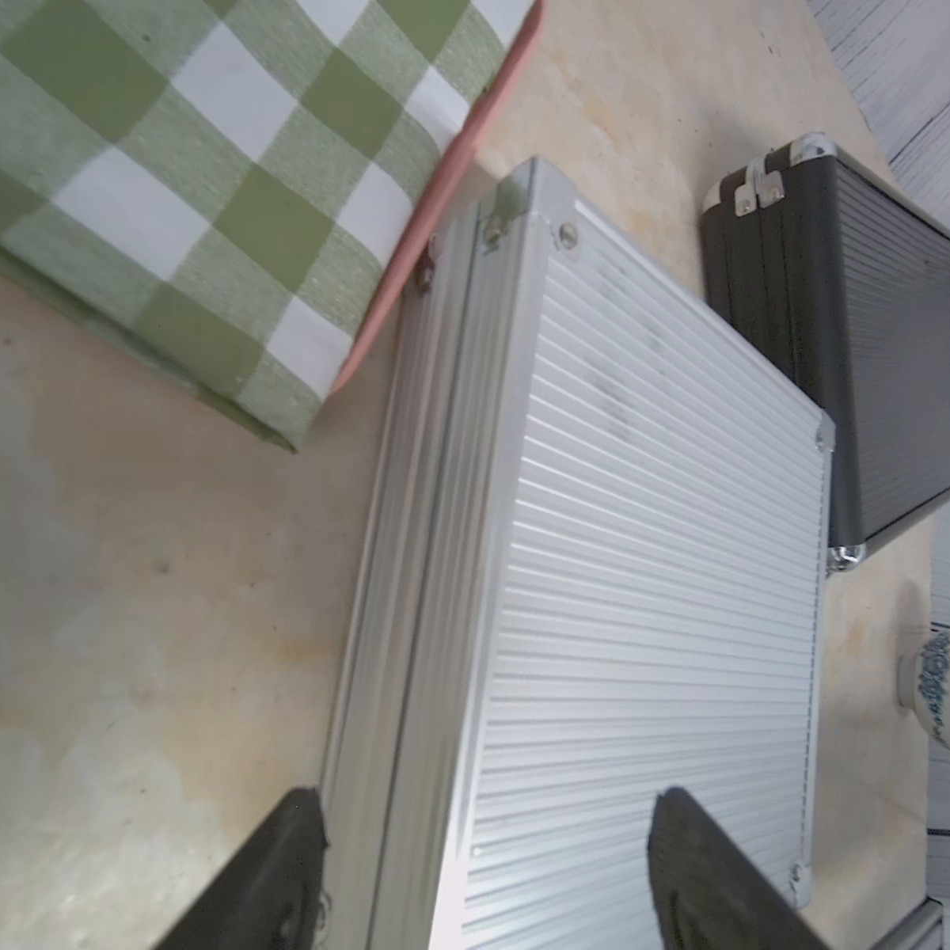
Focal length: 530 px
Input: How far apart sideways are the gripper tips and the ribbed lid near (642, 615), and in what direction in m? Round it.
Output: Right by 0.05 m
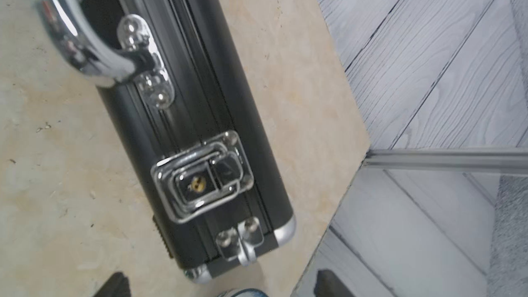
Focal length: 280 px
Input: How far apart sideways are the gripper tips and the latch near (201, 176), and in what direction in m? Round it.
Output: Left by 0.01 m
